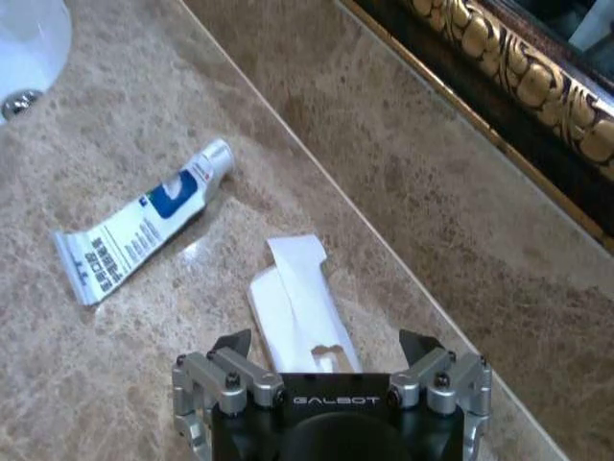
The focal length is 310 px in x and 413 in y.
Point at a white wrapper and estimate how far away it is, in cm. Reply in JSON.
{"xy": [299, 305], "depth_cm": 23.9}
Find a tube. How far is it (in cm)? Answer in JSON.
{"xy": [144, 223], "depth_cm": 26.4}
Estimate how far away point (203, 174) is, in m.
0.281
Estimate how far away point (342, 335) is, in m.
0.240
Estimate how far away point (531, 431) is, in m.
0.258
